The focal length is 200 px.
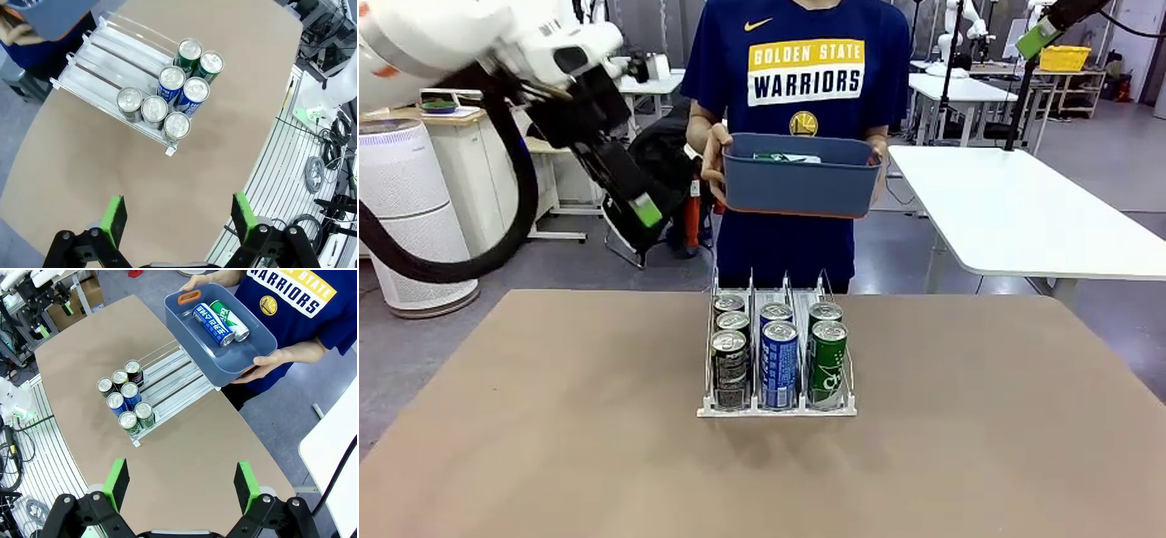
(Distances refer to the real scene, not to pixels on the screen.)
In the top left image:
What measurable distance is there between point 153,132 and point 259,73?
37.1 centimetres

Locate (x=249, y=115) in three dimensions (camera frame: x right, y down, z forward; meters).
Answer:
(0.200, -0.057, 0.549)

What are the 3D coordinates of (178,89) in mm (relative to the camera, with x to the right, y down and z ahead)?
(-2, -90, 388)

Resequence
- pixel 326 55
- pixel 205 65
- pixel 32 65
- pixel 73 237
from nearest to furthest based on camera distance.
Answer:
1. pixel 73 237
2. pixel 205 65
3. pixel 32 65
4. pixel 326 55

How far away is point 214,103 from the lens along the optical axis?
53.7 cm

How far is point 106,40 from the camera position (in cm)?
50.6

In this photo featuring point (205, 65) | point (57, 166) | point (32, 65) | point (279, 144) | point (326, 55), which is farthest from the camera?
point (326, 55)

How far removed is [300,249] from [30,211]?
603 mm

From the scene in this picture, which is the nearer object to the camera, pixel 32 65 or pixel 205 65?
pixel 205 65

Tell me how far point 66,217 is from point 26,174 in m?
0.164

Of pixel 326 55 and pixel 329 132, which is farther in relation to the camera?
pixel 326 55

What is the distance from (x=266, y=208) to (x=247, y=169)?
256 mm

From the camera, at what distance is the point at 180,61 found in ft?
1.343

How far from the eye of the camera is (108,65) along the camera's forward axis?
1.641 feet

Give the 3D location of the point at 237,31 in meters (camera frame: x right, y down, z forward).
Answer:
(0.189, -0.341, 0.581)

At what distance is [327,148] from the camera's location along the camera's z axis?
71.0 centimetres

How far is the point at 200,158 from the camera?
1.682 feet

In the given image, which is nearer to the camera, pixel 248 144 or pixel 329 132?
pixel 248 144

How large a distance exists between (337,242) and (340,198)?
22.7cm

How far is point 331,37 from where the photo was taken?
4.288 ft

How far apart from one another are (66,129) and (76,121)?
38mm

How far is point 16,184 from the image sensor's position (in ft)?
1.382

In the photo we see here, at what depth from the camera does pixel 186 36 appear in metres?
0.549
